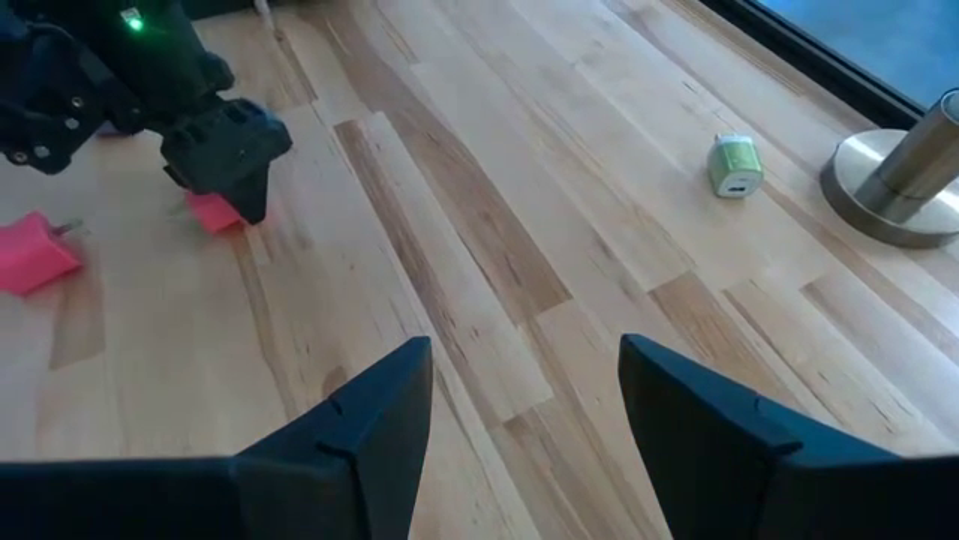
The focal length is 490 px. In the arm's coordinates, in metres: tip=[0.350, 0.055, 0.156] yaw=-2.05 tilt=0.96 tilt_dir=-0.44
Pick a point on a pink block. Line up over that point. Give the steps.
Pink block: pixel (38, 257)
Where the gripper would land: (529, 492)
Offset right in the picture ≈ -0.303 m
Offset up in the picture ≈ 0.129 m
Picture right, in the arm's axes = (cos(yaw), sin(yaw)) = (cos(-2.05), sin(-2.05)) = (-0.461, -0.887)
Picture up, in the arm's axes = (-sin(yaw), cos(yaw)) = (0.887, -0.461)
Move = offset right × picture right + offset up × picture up = -0.303 × (-0.461, -0.887) + 0.129 × (0.887, -0.461) = (0.254, 0.209) m
Target = tip + move = (0.350, 0.055) + (0.254, 0.209) = (0.604, 0.264) m
Length of the move = √(0.254² + 0.209²) = 0.329 m
Lined up already (within 0.02 m)? 0.329 ≥ 0.02, so no
